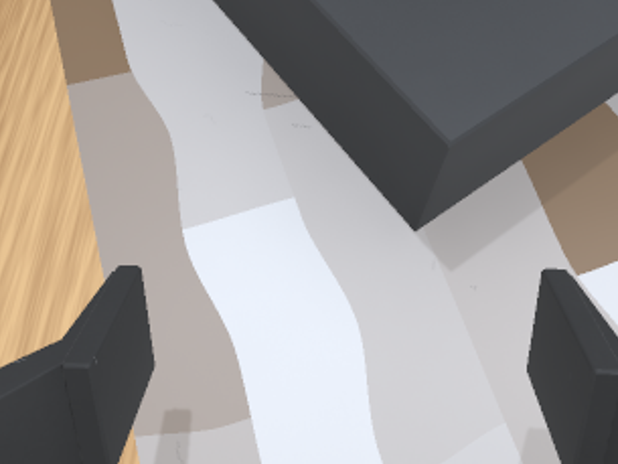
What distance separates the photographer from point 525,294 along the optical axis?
0.606ft

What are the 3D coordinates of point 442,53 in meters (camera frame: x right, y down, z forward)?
(0.032, -0.042, 0.162)

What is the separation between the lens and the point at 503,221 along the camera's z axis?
19.4 centimetres

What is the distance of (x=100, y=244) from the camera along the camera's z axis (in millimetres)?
186

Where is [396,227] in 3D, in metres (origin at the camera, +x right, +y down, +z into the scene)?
(0.024, -0.001, 0.192)

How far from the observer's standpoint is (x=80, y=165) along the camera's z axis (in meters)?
0.197

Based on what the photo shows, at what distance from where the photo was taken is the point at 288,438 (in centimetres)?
16.6

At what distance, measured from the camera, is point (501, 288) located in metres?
0.185

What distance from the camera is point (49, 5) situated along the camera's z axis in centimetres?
22.2

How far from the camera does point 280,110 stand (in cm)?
20.7

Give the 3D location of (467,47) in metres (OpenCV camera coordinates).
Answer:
(0.038, -0.044, 0.163)

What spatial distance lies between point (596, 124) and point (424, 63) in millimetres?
79

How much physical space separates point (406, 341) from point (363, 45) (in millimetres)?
75

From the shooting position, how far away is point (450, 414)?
0.559 feet
